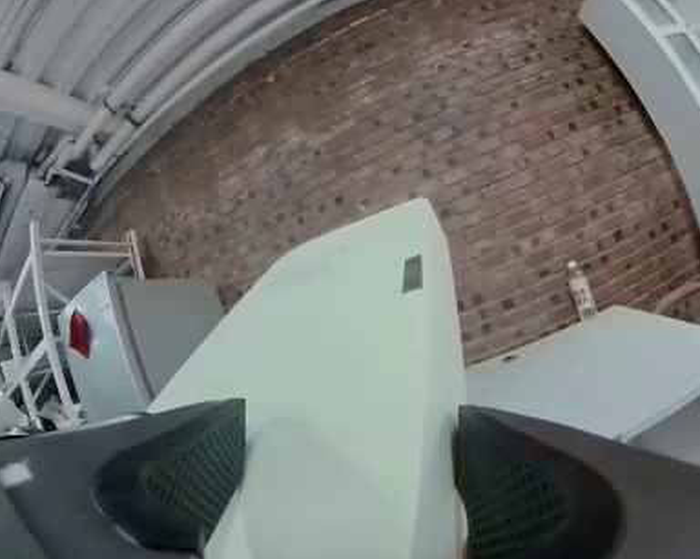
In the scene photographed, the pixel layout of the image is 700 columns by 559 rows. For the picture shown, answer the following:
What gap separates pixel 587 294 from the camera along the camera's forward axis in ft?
2.672

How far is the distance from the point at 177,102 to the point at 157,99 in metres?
0.112

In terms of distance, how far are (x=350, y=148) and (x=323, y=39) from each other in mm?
676

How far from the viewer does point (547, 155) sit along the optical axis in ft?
2.914

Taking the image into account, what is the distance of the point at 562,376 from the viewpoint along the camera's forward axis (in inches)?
25.25

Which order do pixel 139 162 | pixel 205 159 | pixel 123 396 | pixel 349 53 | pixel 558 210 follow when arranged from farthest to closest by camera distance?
pixel 139 162 → pixel 205 159 → pixel 349 53 → pixel 558 210 → pixel 123 396

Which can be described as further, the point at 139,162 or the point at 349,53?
the point at 139,162

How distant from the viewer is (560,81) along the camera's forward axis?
2.757ft

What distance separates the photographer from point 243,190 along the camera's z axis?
126.7cm

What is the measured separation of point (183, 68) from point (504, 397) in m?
1.932

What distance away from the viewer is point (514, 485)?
0.055 metres

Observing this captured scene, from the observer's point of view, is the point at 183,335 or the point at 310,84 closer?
the point at 183,335

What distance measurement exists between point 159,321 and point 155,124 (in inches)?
52.94

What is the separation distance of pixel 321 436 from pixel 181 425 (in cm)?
4.8

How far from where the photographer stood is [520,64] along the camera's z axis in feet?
2.899

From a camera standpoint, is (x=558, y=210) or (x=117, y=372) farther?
(x=558, y=210)

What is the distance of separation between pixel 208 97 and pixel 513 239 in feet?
5.768

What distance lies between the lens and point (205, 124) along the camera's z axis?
1.339 metres

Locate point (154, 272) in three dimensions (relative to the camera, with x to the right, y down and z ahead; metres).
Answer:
(-1.205, -0.043, 1.481)

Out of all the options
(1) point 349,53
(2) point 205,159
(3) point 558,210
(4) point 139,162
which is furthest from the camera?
(4) point 139,162

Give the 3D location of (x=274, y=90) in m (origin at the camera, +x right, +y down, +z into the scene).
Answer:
(-0.384, -0.965, 1.207)

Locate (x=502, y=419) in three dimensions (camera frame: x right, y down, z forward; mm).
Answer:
(43, 40, 68)

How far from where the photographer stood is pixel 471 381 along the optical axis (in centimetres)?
88.2
